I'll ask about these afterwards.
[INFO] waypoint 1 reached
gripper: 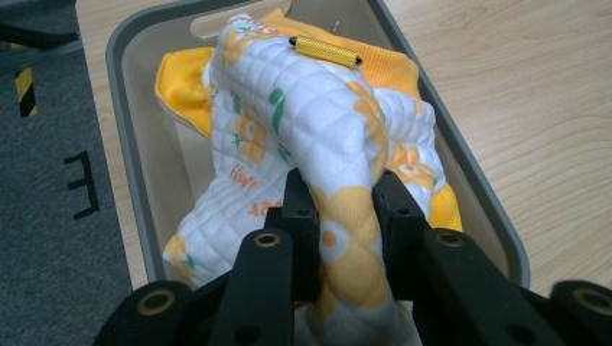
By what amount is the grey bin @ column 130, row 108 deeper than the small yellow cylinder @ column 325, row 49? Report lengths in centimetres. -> 10 centimeters.
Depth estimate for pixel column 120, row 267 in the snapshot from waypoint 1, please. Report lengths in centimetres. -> 84 centimeters.
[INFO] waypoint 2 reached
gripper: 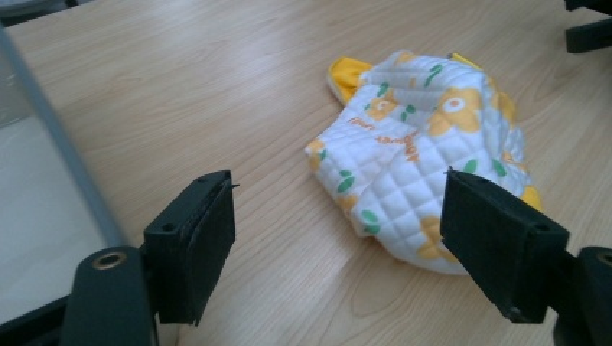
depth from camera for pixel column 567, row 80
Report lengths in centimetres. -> 31 centimeters.
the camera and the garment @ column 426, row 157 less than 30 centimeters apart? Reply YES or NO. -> YES.
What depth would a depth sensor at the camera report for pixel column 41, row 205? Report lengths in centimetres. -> 22 centimeters.
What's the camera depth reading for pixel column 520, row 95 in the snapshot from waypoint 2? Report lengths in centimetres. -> 29 centimeters.
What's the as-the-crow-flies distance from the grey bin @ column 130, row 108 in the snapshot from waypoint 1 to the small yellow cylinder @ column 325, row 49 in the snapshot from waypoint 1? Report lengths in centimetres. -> 16 centimeters.
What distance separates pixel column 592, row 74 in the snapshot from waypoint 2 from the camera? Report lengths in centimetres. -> 31 centimeters.
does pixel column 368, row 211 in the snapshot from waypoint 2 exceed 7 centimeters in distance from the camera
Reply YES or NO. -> YES.
